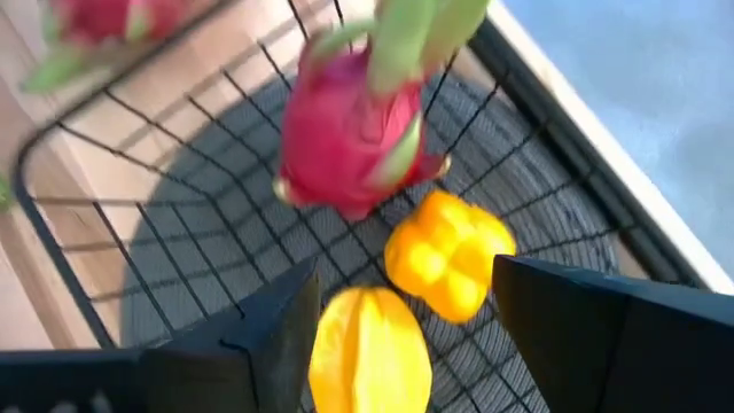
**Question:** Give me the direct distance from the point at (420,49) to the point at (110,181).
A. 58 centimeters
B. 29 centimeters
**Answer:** B.

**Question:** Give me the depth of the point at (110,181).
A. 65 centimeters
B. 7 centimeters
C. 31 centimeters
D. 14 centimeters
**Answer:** C.

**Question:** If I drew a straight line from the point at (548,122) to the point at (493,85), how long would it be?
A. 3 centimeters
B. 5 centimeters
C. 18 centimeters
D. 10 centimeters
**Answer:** B.

